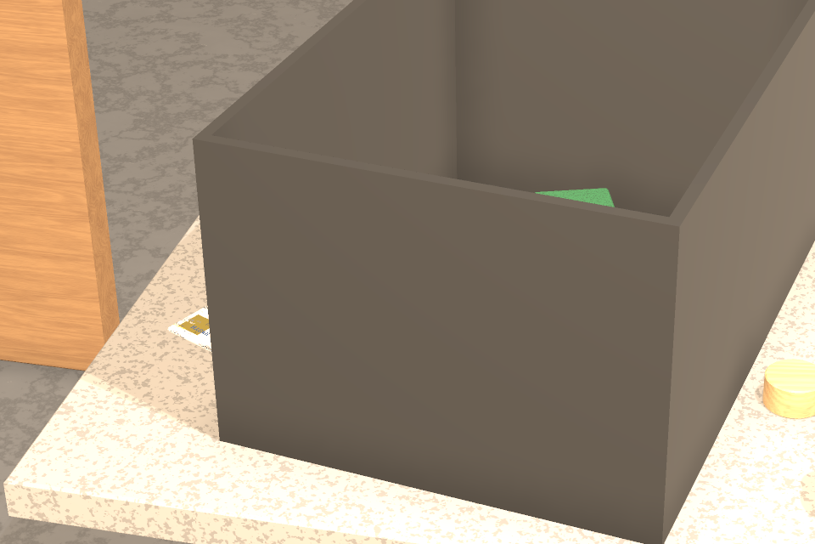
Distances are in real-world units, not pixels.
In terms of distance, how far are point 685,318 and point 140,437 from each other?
15.06 inches

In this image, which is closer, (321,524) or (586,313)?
(586,313)

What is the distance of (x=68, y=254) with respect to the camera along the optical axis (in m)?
2.447

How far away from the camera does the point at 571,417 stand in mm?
1119

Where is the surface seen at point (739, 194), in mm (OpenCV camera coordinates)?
(202, -47, 1157)

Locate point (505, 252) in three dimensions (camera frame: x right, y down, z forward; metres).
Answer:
(0.056, -0.011, 1.082)

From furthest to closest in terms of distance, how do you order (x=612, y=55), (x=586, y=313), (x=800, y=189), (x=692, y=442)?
1. (x=612, y=55)
2. (x=800, y=189)
3. (x=692, y=442)
4. (x=586, y=313)

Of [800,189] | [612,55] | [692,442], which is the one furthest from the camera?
[612,55]

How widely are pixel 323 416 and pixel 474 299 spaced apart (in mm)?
149

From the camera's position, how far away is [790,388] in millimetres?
1243

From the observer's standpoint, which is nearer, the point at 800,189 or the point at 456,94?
the point at 800,189

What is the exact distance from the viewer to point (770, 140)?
121.8 centimetres

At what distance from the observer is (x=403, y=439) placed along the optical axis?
3.873 feet

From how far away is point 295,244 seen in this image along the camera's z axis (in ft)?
3.743

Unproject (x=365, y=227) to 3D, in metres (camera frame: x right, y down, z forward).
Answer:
(-0.025, -0.026, 1.113)

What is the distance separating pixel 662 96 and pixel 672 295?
1.366ft

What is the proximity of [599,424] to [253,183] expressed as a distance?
0.249 m

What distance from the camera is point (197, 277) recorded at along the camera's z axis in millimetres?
1427

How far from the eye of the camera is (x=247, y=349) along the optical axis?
1.197 m

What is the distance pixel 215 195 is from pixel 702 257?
29.3cm

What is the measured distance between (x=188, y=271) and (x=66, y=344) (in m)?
1.129

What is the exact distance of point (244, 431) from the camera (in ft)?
4.043
